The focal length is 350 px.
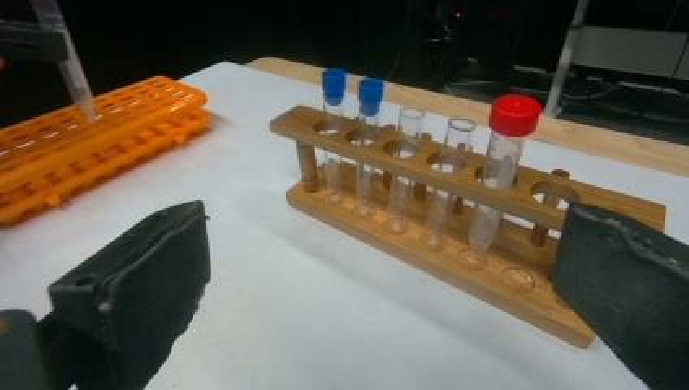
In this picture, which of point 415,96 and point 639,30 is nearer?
point 415,96

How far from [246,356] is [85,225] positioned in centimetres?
22.3

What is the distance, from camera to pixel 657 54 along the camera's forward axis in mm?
1279

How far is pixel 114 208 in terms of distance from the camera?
1.121 feet

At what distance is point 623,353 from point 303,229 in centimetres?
24.5

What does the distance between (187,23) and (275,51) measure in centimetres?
47.7

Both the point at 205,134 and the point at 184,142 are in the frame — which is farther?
the point at 205,134

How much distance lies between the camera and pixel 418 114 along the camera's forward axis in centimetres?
20.8

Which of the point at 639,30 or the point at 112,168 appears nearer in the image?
the point at 112,168

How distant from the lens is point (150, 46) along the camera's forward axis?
1.121 metres

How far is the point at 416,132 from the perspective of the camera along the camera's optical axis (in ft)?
0.696

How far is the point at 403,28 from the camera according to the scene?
1.486 m

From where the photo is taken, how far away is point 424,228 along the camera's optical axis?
0.823ft

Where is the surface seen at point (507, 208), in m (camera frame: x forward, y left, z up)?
(0.184, -0.086, -0.007)

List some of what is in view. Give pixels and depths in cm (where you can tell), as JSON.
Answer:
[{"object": "orange rack", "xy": [98, 122], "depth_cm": 38.2}, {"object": "wooden rack", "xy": [454, 220]}]

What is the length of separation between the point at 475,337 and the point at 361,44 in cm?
157.0

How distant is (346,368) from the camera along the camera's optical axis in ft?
0.677

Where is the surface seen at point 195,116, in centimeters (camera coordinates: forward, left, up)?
(43.9, 18.5, 9.8)
